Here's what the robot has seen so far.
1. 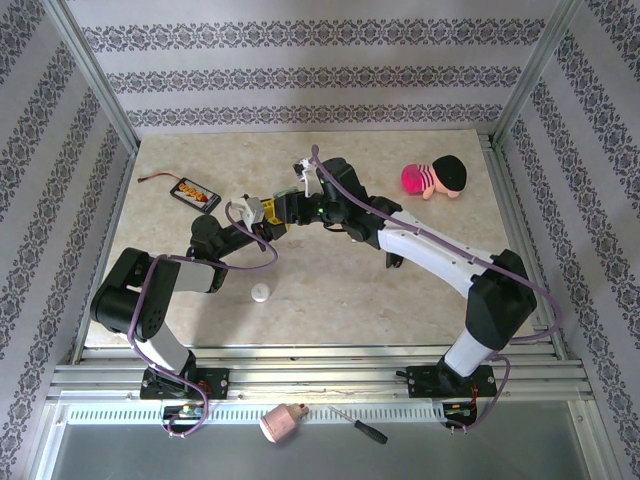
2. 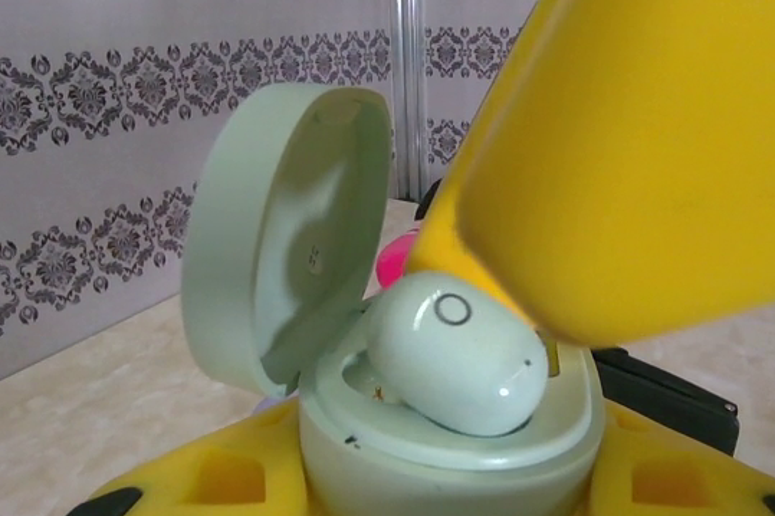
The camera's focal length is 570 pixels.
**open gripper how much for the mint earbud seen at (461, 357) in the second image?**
It measures about 0.014 metres.

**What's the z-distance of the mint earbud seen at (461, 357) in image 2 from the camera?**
About 0.058 metres.

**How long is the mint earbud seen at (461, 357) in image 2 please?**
It's about 0.021 metres long.

